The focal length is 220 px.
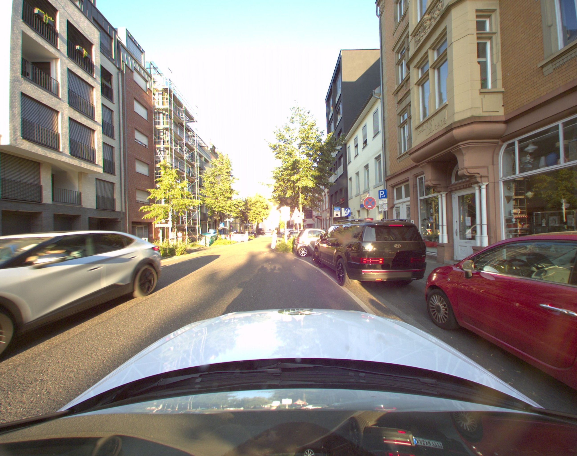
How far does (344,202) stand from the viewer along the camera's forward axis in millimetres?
22902

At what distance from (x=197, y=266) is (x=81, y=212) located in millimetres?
11679

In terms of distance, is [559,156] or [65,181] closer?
[559,156]

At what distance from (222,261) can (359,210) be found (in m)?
13.3

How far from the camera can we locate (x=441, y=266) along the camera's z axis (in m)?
3.37

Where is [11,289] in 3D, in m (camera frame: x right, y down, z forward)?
(-3.51, 0.78, 2.70)

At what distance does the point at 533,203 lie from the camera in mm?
10182

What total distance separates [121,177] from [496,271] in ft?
76.1

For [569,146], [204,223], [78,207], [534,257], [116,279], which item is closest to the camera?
[534,257]

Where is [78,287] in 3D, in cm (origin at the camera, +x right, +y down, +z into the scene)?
(-354, 99, 356)

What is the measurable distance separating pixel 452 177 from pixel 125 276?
35.2 ft

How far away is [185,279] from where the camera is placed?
683 centimetres

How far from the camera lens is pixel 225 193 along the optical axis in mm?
25456

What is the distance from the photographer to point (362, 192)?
1805 cm

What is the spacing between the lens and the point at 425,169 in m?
8.48

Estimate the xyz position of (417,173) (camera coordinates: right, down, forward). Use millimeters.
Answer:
(6073, -2569, 10474)

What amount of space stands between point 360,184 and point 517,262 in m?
16.9

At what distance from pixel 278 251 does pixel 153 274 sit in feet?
32.0

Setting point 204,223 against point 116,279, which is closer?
point 116,279

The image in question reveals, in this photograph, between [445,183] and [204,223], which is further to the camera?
[204,223]

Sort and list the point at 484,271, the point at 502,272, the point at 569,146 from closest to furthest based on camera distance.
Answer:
the point at 502,272, the point at 484,271, the point at 569,146

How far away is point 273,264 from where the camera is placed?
9112 millimetres

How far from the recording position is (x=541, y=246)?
2077mm
